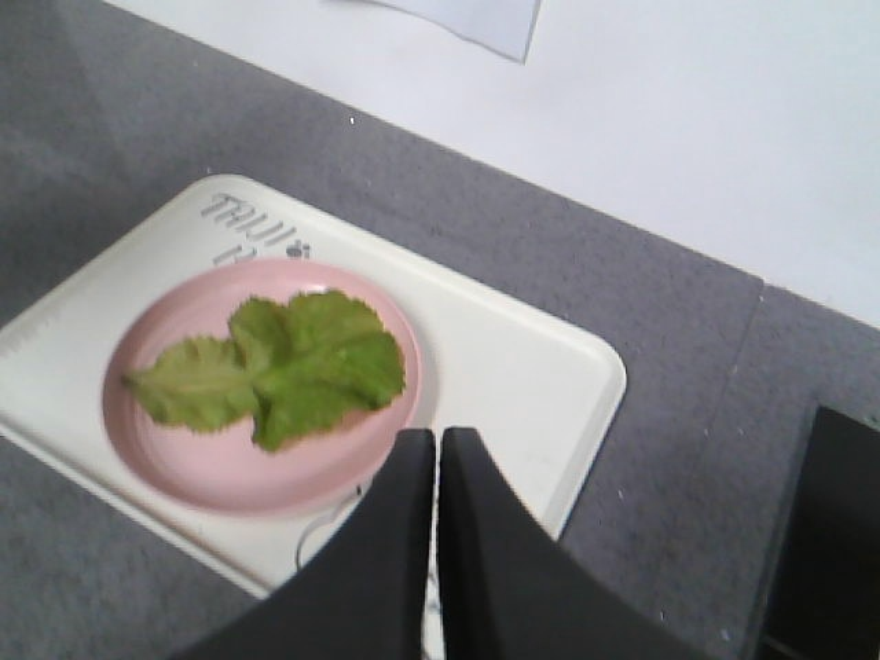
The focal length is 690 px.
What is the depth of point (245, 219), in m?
0.56
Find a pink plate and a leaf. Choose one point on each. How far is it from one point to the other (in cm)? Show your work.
Pink plate: pixel (217, 473), depth ≈ 41.3 cm
Leaf: pixel (300, 363), depth ≈ 45.3 cm
Gap in the image plane ≈ 7.5 cm
Depth gap = 45.3 − 41.3 = 4.0 cm
Distance = √(gap in the image plane² + depth gap²) = √(7.5² + 4.0²) = 8.5 cm
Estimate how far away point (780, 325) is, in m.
0.54
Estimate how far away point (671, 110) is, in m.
0.52
